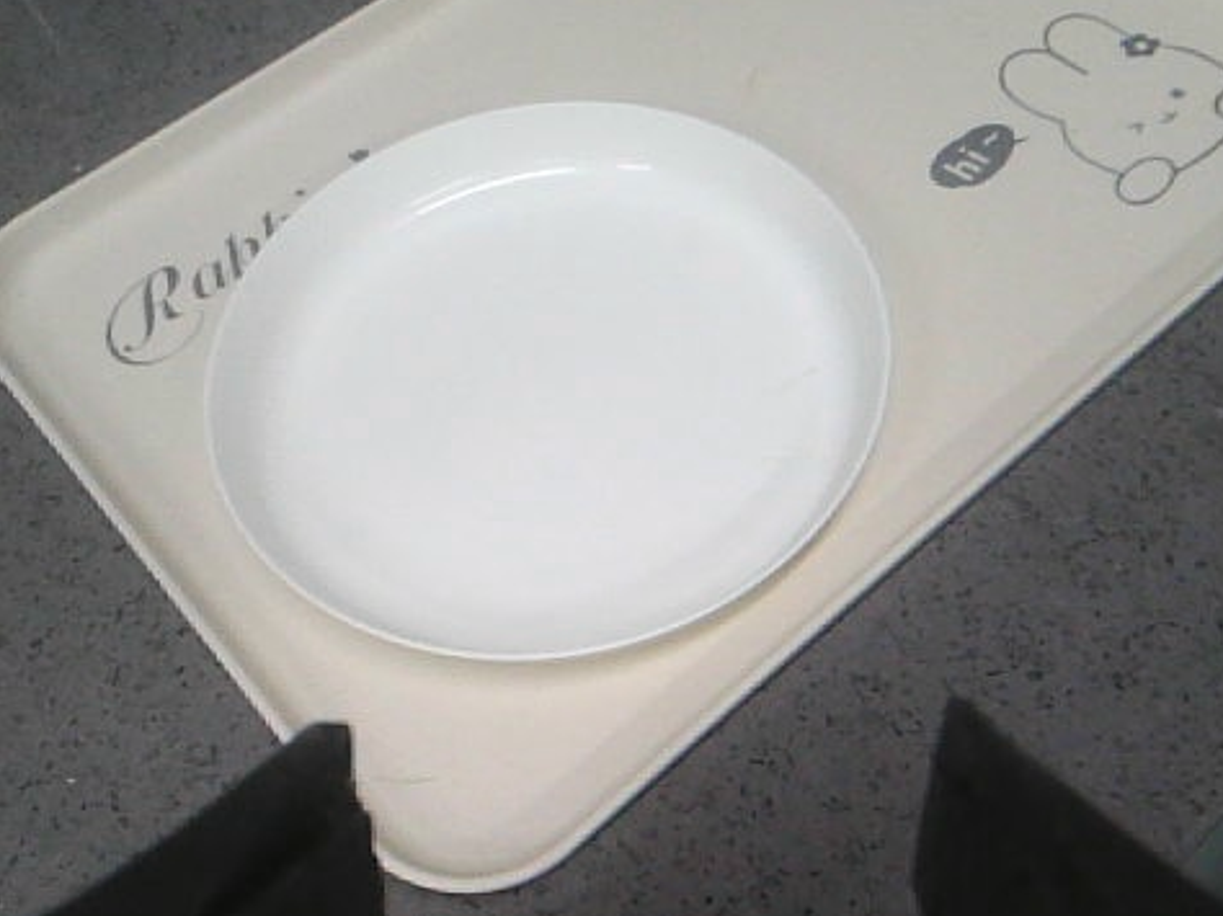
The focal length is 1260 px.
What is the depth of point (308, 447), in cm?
35.0
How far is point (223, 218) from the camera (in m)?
0.399
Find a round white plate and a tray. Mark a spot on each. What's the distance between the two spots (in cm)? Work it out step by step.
Round white plate: at (545, 388), depth ≈ 35.4 cm
Tray: at (963, 104), depth ≈ 39.8 cm
Offset across the image ≈ 15.8 cm
Depth offset = 39.8 - 35.4 = 4.4 cm
Total distance = √(offset across the image² + depth offset²) = √(15.8² + 4.4²) = 16.4 cm
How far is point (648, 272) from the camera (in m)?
0.372
